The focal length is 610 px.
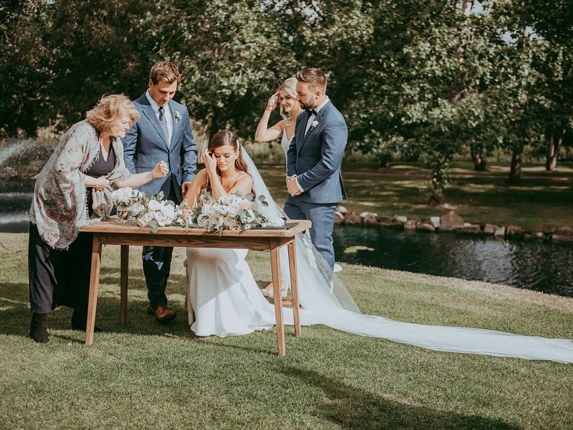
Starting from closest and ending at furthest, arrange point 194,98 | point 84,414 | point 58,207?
point 84,414, point 58,207, point 194,98

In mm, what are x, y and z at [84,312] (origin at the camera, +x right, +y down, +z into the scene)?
(-1679, 806, 5042)

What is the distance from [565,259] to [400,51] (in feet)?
23.5

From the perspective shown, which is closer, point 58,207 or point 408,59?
point 58,207

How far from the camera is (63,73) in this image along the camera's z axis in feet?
69.7

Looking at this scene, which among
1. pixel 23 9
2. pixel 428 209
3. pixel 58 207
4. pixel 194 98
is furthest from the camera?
pixel 23 9

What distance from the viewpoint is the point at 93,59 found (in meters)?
20.4

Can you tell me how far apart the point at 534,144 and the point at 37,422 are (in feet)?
61.0

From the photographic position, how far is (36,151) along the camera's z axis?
91.0ft

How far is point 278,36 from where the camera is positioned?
52.5 ft

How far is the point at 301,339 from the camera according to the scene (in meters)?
4.99

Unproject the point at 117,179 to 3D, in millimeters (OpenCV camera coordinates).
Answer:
(-1383, -289, 4983)

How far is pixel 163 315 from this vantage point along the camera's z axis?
539cm

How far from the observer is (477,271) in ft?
37.7

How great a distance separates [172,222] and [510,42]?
15.7 metres

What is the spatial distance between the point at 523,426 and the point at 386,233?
12529 mm

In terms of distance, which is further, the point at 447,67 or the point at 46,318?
the point at 447,67

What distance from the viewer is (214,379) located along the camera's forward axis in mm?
4071

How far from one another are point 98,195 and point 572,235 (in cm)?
1352

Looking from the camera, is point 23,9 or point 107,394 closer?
point 107,394

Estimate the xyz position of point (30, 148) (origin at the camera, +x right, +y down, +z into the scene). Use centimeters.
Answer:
(-1149, -300, 2727)

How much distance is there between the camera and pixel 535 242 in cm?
1476

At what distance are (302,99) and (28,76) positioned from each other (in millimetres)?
19573
